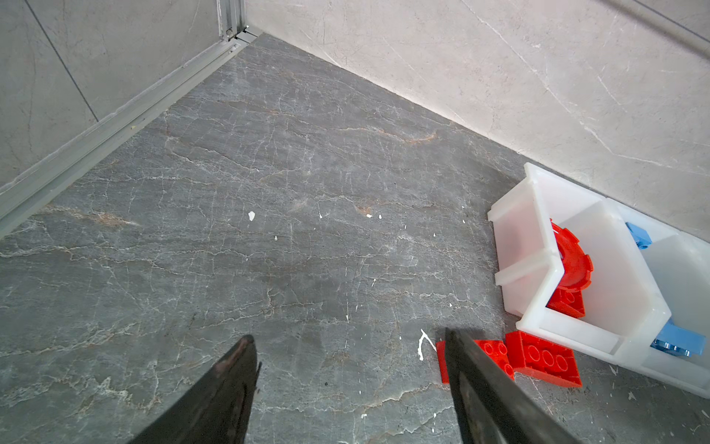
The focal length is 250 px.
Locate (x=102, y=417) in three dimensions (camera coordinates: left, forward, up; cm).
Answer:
(15.8, 15.6, -12.1)

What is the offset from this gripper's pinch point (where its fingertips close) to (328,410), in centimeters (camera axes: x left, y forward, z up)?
(2.0, 9.6, -9.2)

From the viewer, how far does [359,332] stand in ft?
0.742

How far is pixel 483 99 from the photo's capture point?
1.523ft

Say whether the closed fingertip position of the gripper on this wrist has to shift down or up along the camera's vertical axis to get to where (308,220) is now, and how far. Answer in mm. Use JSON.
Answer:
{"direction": "up", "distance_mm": 41}

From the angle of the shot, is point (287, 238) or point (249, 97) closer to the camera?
point (287, 238)

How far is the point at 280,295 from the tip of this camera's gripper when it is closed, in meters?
0.146

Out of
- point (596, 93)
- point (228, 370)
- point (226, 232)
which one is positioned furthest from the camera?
point (596, 93)

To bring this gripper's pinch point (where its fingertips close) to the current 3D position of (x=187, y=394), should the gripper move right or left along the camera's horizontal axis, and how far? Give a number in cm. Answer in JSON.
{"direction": "left", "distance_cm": 4.3}

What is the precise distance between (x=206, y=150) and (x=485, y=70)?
17.78 inches

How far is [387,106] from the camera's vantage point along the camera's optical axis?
1.411 feet

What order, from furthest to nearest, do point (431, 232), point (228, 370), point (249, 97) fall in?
point (249, 97), point (431, 232), point (228, 370)

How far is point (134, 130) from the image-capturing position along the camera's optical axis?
0.266 m

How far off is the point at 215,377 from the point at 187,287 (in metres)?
0.169

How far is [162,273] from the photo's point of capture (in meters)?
0.205

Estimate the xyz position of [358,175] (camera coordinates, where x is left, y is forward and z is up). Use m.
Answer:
(-0.004, 0.327, 0.043)

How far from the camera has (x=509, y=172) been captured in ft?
1.423

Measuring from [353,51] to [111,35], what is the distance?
0.340 metres

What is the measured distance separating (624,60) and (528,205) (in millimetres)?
308

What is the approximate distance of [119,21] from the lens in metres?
0.294

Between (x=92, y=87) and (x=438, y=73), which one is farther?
(x=438, y=73)

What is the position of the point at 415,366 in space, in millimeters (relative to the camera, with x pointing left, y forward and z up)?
(-54, 225, -132)

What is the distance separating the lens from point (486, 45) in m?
0.407

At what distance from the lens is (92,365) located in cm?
16.6

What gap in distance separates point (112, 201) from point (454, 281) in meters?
0.347

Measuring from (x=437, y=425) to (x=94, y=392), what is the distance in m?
0.247

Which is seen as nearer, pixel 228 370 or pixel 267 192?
pixel 228 370
